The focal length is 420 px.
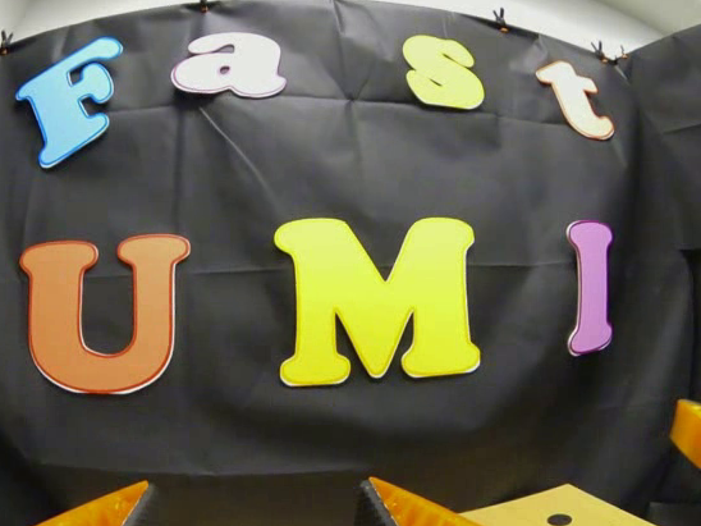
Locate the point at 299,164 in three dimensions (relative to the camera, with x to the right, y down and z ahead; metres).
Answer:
(-0.079, -0.191, 0.675)

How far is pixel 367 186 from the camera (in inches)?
27.05

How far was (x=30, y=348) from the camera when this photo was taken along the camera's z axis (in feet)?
1.728

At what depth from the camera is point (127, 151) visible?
636mm

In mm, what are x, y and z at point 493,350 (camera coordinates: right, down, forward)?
(251, 159, 662)

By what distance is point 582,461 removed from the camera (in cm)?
68.2

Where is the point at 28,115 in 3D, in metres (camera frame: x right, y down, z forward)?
(-0.631, -0.391, 0.608)

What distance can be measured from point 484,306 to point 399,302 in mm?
153

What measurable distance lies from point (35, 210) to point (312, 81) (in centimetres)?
58.6

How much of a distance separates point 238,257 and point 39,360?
0.403 m

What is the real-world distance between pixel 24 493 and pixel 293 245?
733 mm

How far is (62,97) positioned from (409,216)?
73.7 cm

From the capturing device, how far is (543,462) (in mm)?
662

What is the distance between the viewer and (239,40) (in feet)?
2.327

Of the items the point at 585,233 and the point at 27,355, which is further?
the point at 585,233

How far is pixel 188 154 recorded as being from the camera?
2.146 ft

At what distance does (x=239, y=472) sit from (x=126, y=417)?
215 mm

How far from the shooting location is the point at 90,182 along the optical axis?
0.611 m

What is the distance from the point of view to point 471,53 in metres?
0.789
